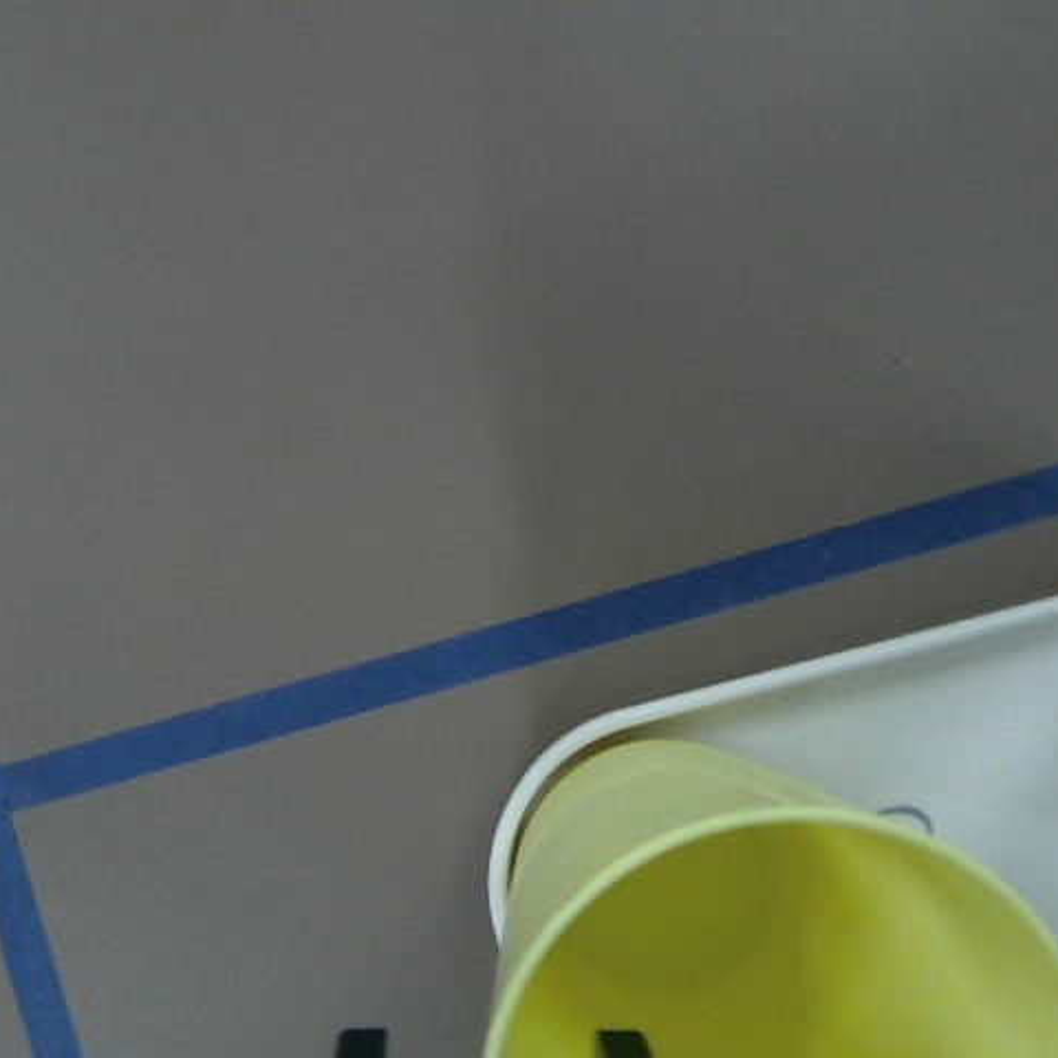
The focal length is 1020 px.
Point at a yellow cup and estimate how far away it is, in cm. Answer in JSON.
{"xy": [706, 904], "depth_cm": 20.6}
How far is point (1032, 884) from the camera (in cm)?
20.7
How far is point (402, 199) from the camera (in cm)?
20.9
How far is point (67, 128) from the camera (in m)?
0.211
